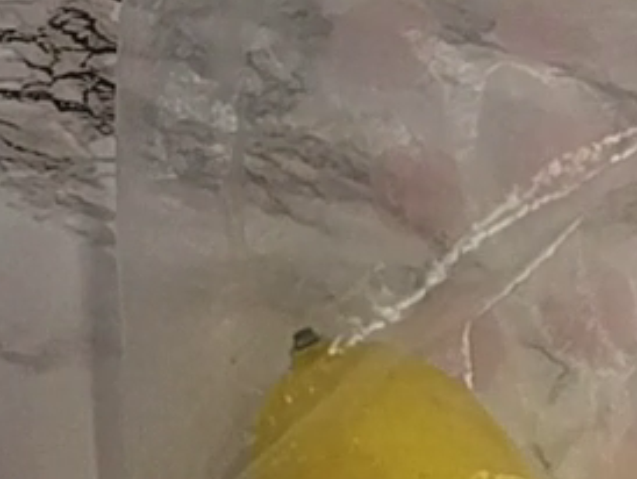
Camera distance of the spot at pixel x=626, y=256? A rough figure will do. Answer: approximately 21 cm
Let me know the depth of the spot at pixel x=142, y=201. A rough figure will do. Answer: approximately 18 cm
I need to know: is the spot at pixel x=82, y=396 over 9 cm from the camera? Answer: yep
distance camera the spot at pixel x=503, y=382
A rough figure will do. Answer: approximately 19 cm
